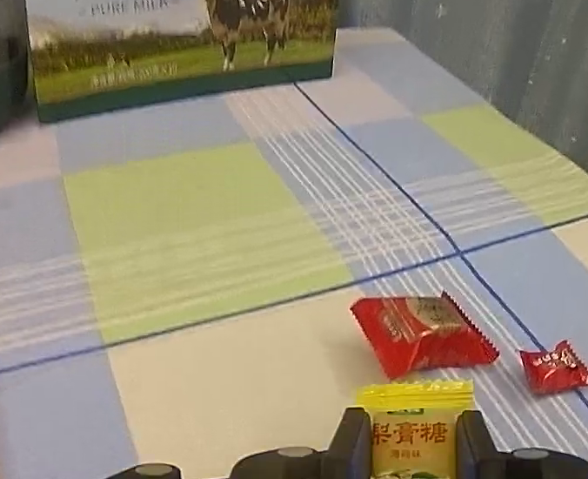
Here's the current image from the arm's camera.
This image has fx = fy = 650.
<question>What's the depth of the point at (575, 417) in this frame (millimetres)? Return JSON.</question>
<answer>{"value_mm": 300}</answer>
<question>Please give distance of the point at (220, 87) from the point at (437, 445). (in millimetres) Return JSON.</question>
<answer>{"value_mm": 474}</answer>
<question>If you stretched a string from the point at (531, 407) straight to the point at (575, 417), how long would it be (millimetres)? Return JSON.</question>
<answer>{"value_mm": 24}</answer>
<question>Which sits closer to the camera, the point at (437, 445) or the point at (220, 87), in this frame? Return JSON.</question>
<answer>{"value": "point at (437, 445)"}</answer>
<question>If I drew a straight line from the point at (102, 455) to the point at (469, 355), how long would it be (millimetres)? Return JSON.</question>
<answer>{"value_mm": 189}</answer>
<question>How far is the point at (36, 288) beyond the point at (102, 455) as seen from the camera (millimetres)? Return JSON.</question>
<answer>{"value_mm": 85}</answer>
